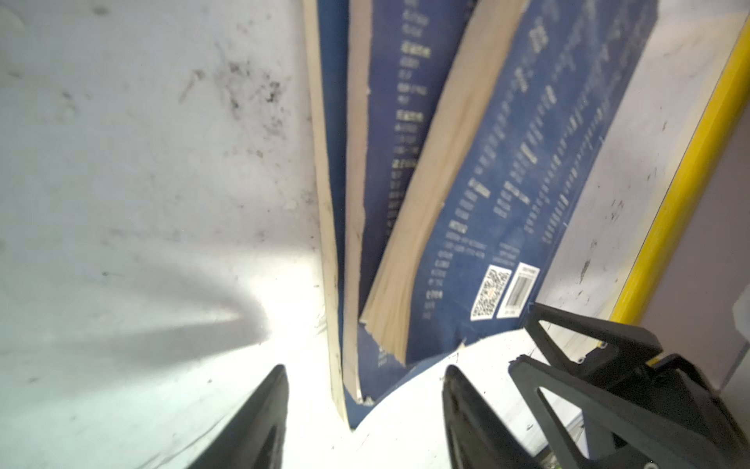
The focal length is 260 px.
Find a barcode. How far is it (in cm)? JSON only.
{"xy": [496, 277], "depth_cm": 13.2}
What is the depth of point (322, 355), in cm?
12.4
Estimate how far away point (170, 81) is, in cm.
6.7
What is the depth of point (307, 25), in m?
0.076
